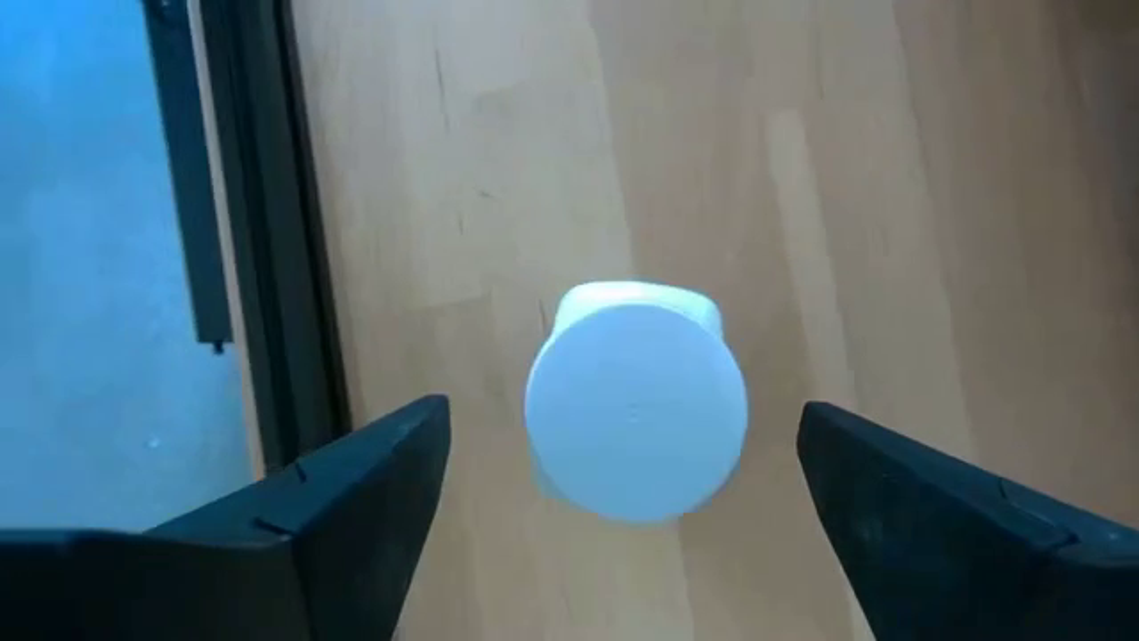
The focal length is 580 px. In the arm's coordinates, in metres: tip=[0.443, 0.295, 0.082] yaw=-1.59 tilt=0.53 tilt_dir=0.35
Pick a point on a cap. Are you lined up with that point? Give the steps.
Cap: pixel (636, 401)
Going straight down, the gripper lands at: (627, 426)
Error right in the image ≈ 0.003 m
Error up in the image ≈ 0.004 m
Image right, in the arm's axes = (cos(yaw), sin(yaw)) = (cos(-1.59), sin(-1.59)) = (-0.019, -1.000)
Image up, in the arm's axes = (-sin(yaw), cos(yaw)) = (1.000, -0.019)
Move = error right × image right + error up × image up = 0.003 × (-0.019, -1.000) + 0.004 × (1.000, -0.019) = (0.004, -0.003) m
Target = tip + move = (0.443, 0.295) + (0.004, -0.003) = (0.447, 0.292) m
Distance to move = √(0.004² + (-0.003)²) = 0.005 m
Lined up (within 0.02 m)? 0.005 < 0.02, so yes
